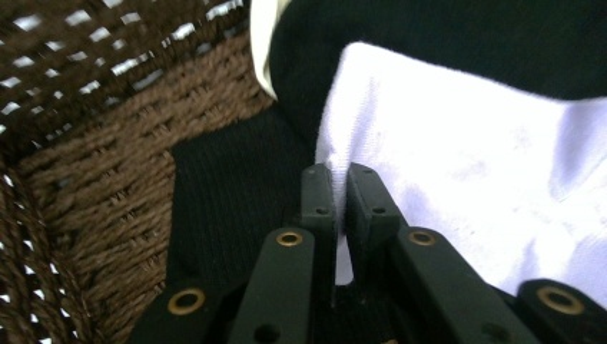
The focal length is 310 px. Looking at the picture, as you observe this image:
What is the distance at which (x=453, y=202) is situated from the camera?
10.9 cm

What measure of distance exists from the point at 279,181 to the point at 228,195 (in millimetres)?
28

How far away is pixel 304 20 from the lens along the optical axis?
0.126 meters

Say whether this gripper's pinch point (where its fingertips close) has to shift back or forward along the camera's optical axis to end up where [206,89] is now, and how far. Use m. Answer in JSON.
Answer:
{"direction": "forward", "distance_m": 0.033}

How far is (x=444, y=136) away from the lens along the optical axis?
112 millimetres

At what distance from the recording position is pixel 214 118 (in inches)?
5.70

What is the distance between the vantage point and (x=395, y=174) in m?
0.111

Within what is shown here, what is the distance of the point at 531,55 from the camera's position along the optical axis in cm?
11.8

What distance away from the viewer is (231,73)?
0.147 m

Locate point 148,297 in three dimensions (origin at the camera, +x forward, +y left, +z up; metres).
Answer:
(0.134, 0.068, -0.054)

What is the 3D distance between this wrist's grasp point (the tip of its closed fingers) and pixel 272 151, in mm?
29

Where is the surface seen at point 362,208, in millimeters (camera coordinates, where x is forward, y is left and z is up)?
(80, -15, -9)

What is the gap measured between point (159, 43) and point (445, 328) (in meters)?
0.154

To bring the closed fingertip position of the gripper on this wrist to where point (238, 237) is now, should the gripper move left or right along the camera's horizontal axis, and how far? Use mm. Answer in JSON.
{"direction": "left", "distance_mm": 32}

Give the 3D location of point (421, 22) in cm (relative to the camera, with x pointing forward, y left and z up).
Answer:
(11.9, -4.5, 5.8)

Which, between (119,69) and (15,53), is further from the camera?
(119,69)

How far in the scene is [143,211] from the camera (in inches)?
5.51

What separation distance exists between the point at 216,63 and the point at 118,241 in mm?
93

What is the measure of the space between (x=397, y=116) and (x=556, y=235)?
6.8 cm

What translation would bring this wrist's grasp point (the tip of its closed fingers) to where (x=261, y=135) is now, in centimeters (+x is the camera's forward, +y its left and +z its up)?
(1.6, 2.7, 2.3)

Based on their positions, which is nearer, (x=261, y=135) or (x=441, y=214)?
(x=441, y=214)

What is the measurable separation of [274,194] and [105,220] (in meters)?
0.086

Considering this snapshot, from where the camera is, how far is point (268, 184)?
11.5 centimetres

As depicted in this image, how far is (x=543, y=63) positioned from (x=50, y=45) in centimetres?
18.2

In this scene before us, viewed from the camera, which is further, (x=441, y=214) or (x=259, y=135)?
(x=259, y=135)
